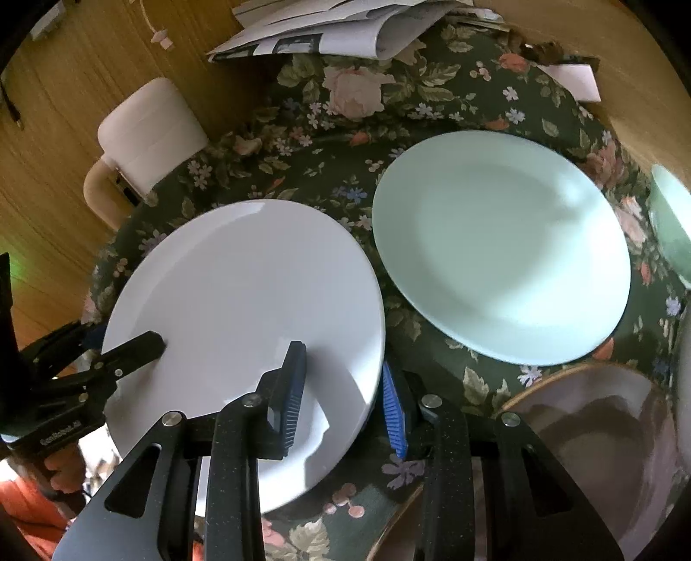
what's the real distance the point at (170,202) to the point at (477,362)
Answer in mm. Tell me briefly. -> Straight line: 237 mm.
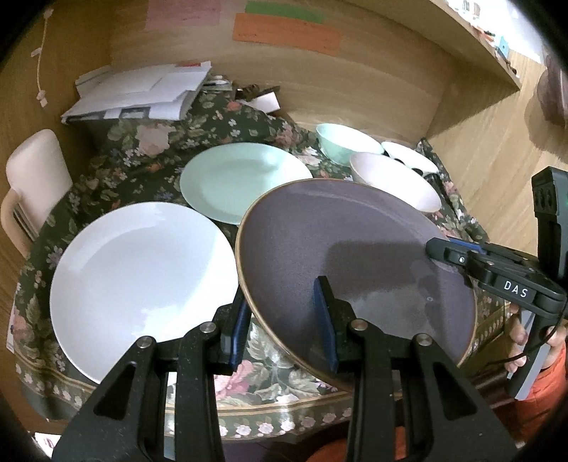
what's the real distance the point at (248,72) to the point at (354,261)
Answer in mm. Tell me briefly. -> Straight line: 390 mm.
